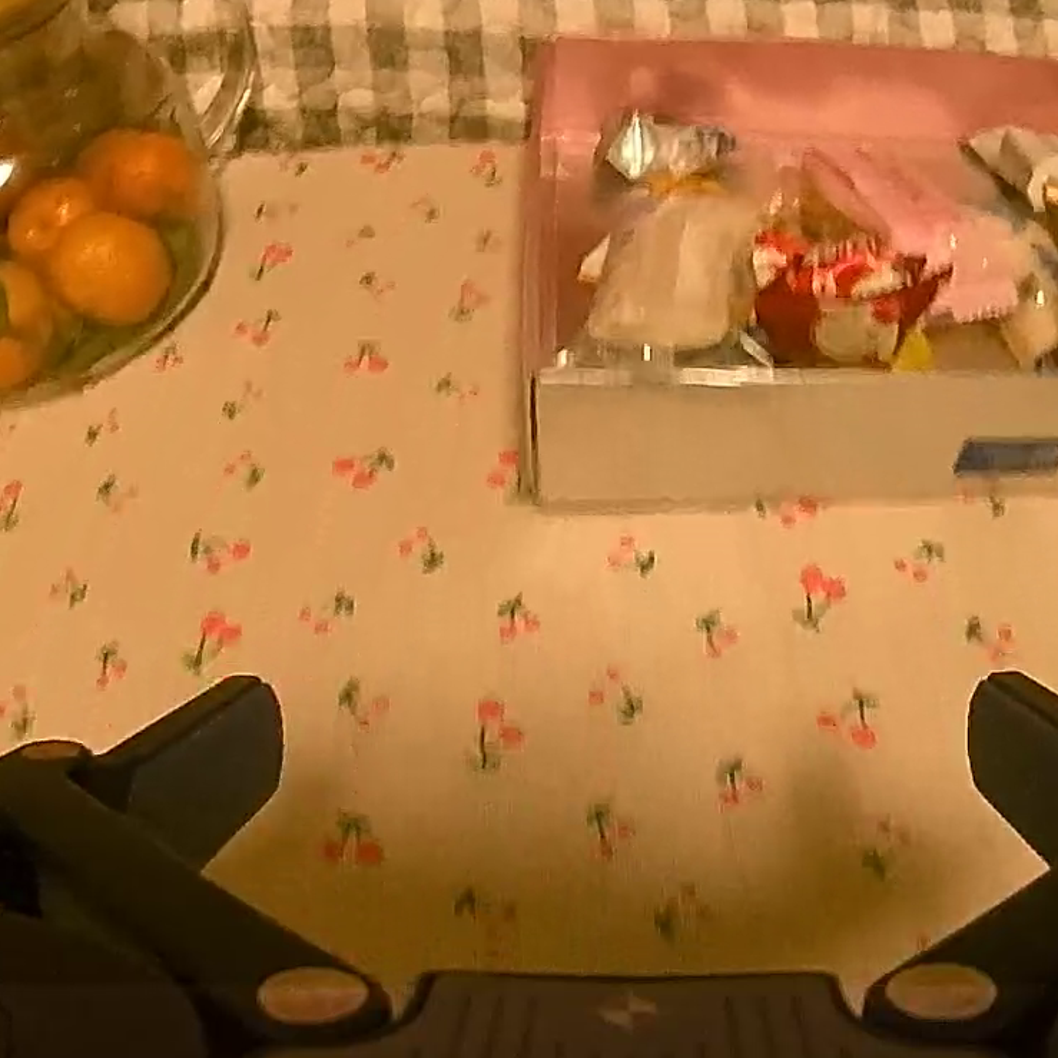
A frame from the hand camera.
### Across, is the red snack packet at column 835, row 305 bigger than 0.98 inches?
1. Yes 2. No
1.

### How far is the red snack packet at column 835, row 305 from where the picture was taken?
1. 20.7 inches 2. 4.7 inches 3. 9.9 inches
3.

